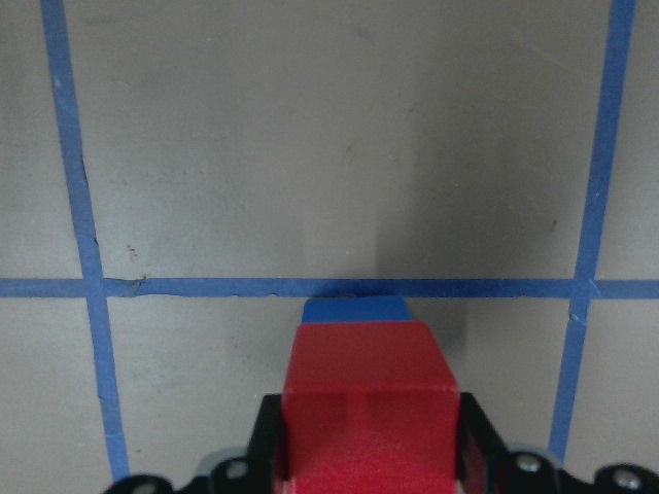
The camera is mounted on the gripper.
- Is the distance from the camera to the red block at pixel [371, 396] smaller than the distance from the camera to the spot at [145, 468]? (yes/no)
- yes
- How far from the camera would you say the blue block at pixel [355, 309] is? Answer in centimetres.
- 21.9 centimetres
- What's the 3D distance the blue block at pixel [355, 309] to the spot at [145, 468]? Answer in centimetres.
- 15.4 centimetres
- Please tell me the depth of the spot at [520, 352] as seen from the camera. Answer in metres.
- 0.241 metres
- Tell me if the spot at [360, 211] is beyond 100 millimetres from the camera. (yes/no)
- yes
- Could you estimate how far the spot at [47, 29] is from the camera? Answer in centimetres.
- 20.1 centimetres
